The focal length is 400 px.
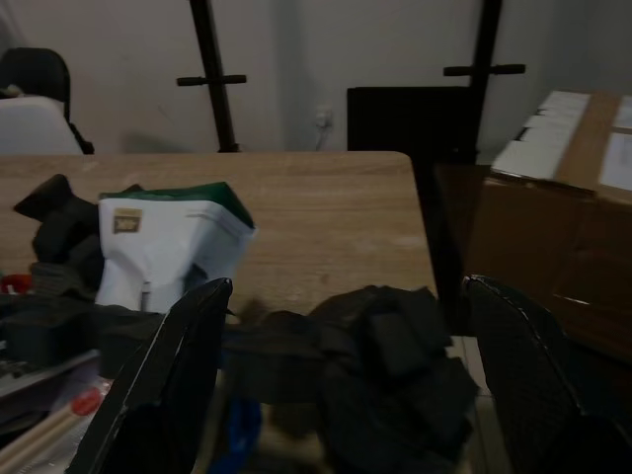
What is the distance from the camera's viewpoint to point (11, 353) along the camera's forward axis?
16.8 cm

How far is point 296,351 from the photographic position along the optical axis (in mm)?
159

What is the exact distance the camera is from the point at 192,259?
0.709 feet

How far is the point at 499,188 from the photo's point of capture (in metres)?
0.258

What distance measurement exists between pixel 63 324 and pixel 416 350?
15.1 cm

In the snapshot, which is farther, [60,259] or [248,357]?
[60,259]

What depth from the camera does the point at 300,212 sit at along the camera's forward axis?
0.432 meters

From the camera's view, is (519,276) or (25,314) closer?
(25,314)

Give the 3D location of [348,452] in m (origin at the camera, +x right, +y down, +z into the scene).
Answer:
(0.012, 0.086, 0.154)

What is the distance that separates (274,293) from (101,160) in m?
0.428

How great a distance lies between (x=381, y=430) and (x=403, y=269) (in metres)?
0.192

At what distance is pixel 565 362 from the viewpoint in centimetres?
7.0

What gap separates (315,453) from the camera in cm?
21.8

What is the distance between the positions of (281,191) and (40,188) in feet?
0.849

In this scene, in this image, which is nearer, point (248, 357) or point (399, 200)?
point (248, 357)

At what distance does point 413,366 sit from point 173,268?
0.419ft

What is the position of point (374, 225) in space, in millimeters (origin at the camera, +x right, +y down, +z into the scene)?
(57, -6, 396)

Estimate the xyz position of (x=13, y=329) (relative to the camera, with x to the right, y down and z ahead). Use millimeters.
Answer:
(-127, 41, 167)

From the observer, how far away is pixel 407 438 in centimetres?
16.0

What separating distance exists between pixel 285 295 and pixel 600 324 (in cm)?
22.0

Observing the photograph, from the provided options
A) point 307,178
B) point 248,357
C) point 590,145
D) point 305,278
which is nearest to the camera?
point 248,357

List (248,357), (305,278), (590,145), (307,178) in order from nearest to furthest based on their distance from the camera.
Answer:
1. (248,357)
2. (590,145)
3. (305,278)
4. (307,178)

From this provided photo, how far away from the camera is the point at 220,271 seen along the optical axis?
246mm
